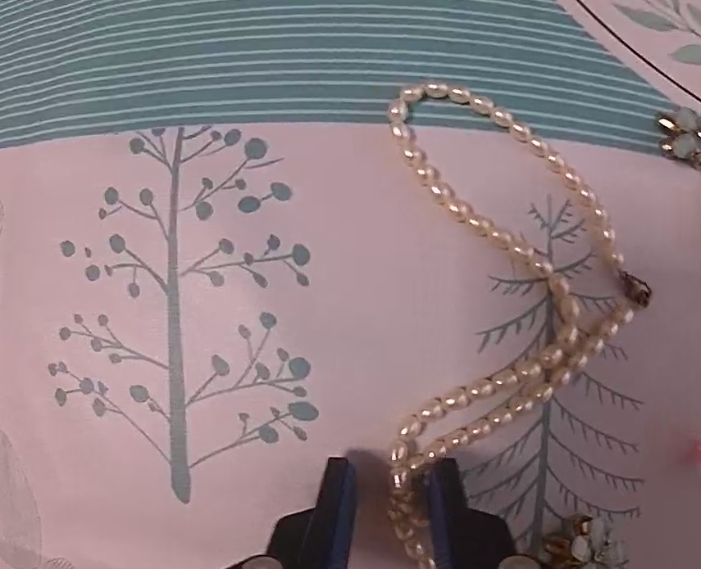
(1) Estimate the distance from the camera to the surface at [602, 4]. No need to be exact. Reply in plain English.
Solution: Its depth is about 0.13 m.
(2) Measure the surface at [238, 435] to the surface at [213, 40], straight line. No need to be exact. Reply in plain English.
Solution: Best guess: 0.12 m.
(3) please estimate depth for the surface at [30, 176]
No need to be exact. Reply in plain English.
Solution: The depth is 0.14 m.
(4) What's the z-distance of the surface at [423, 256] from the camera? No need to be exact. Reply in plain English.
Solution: Approximately 0.13 m.
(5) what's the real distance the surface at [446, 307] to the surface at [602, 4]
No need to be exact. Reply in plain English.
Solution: It comes to 0.11 m.
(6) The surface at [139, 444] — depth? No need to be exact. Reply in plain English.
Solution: I'd say 0.13 m.
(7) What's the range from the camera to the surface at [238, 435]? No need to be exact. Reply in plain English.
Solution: The surface at [238, 435] sits about 0.13 m away.
